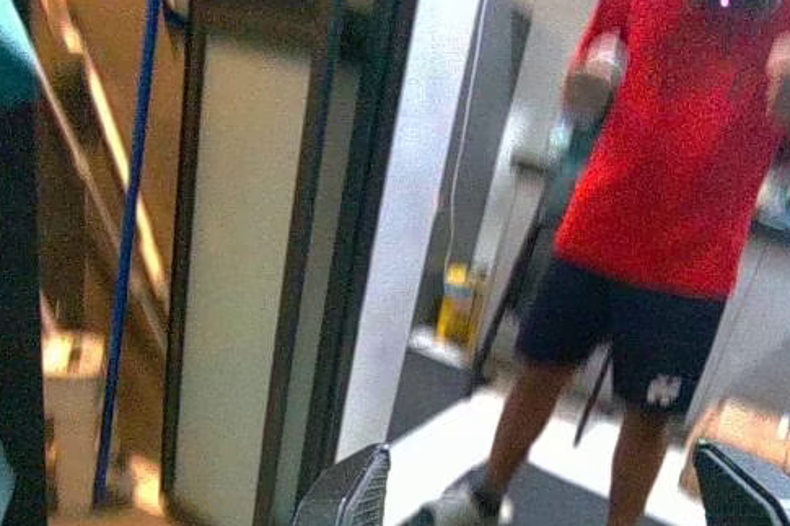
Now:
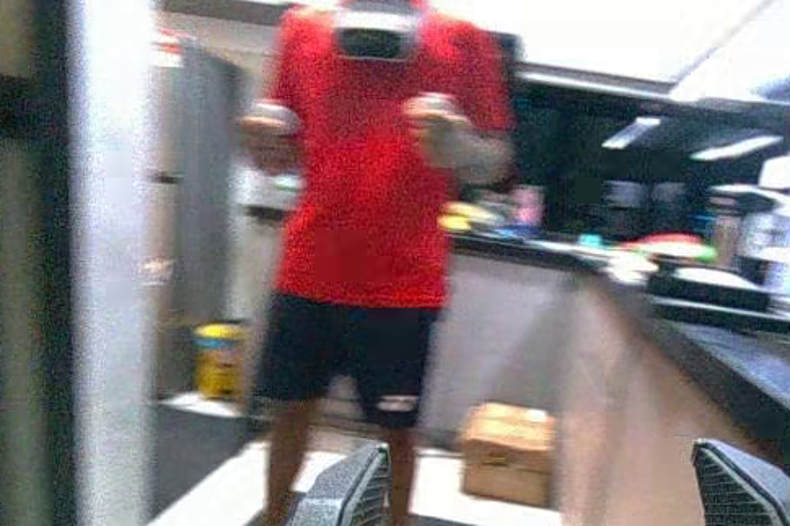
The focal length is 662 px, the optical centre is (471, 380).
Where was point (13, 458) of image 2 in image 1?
[295, 378]
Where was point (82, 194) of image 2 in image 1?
[397, 130]
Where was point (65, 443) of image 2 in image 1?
[338, 372]
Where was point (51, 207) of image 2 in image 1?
[369, 140]
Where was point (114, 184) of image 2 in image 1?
[425, 123]
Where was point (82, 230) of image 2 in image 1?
[391, 166]
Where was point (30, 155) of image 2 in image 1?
[358, 84]
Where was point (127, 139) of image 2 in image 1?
[445, 77]
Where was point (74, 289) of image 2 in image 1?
[373, 224]
